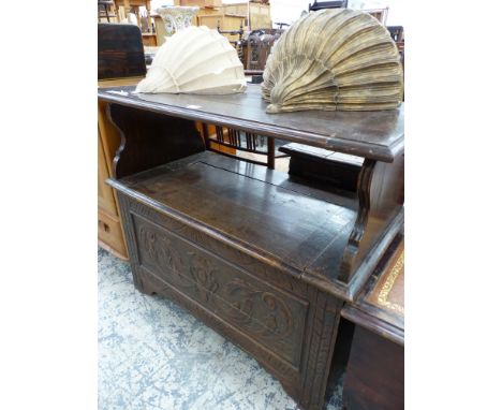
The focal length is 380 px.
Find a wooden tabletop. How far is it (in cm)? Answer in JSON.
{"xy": [282, 125], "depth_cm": 101.2}
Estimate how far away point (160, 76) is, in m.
1.386
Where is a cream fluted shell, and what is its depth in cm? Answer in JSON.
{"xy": [334, 64], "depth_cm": 106.0}
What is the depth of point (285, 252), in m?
1.213
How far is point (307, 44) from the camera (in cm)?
107.6
